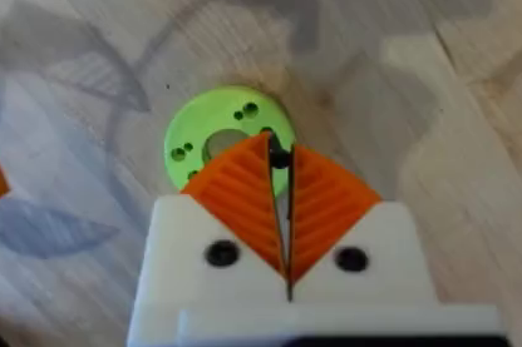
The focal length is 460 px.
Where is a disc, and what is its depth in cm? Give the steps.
Position in the image: (231, 112)
Opposite edges: (164, 151), (280, 108)
Size in pixels = √((280 - 164)² + (151 - 108)²) = 124 px
Physical size ≈ 8.1 cm
Distance from the camera = focal length × physical size / size in pixels = 460 × 8.1 / 124 = 30.0 cm
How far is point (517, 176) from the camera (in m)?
0.329
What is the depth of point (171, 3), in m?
0.291
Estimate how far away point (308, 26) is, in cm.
29.5
